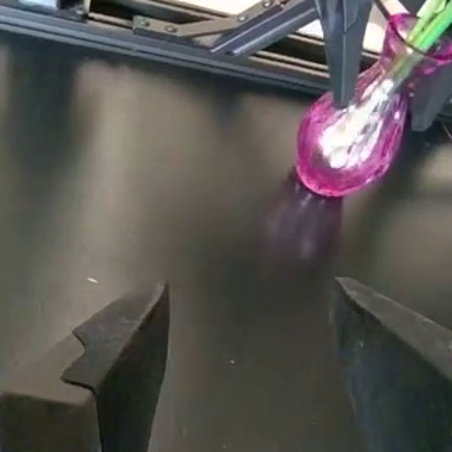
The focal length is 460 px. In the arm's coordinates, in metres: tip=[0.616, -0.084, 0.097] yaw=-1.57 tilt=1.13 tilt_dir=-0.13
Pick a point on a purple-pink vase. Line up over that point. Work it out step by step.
Purple-pink vase: pixel (349, 139)
Going straight down, the gripper lands at: (177, 436)
Offset right in the image ~ 0.080 m
Offset up in the image ~ 0.149 m
Image right, in the arm's axes = (cos(yaw), sin(yaw)) = (cos(-1.57), sin(-1.57)) = (0.001, -1.000)
Image up, in the arm's axes = (-sin(yaw), cos(yaw)) = (1.000, 0.001)
Move = offset right * image right + offset up * image up = 0.080 * (0.001, -1.000) + 0.149 * (1.000, 0.001) = (0.149, -0.080) m
Target = tip + move = (0.616, -0.084) + (0.149, -0.080) = (0.765, -0.164) m
Distance to move = sqrt(0.149**2 + (-0.080)**2) = 0.169 m
Already lined up (within 0.02 m)? 0.169 >= 0.02, so no
